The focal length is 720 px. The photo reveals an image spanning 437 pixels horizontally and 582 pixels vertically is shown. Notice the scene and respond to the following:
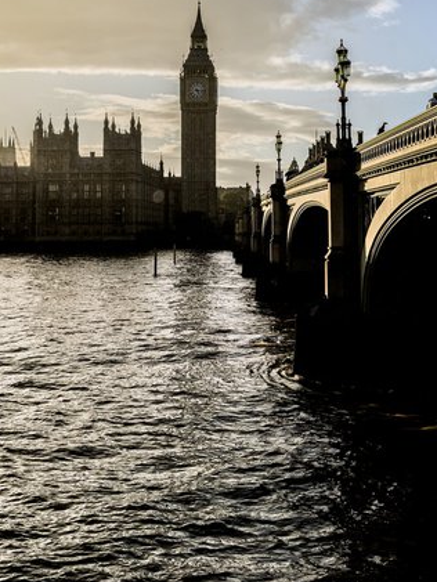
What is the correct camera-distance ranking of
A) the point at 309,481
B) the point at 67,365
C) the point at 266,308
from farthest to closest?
the point at 266,308
the point at 67,365
the point at 309,481

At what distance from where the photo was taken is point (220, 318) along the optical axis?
38.9 m

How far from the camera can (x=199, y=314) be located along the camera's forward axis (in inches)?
1610

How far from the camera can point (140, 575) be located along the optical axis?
34.6 feet

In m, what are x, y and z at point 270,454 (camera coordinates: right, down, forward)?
(1.12, 3.51, 15.87)

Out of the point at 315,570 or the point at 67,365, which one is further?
the point at 67,365

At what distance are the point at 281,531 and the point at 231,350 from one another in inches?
676

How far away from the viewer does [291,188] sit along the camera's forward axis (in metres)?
43.3

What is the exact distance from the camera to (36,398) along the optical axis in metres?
20.8

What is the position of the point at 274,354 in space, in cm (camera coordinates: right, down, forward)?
(216, 243, 2801)

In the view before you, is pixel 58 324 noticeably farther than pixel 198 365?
Yes

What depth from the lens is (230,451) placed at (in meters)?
16.2

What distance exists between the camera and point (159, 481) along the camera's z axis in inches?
563

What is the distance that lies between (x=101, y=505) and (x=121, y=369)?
12407mm

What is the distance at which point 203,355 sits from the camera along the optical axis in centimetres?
2806

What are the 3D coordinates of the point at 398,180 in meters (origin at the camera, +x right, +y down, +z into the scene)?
(4.84, -2.97, 19.09)

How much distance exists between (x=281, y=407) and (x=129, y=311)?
23.1m

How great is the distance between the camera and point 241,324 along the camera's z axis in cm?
3672

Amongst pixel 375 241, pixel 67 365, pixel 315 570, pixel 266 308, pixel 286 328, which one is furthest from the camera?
pixel 266 308

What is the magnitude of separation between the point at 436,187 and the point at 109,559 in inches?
404

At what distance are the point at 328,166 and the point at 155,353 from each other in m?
10.1

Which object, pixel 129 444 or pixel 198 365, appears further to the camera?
pixel 198 365

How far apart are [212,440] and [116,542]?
5.58 metres
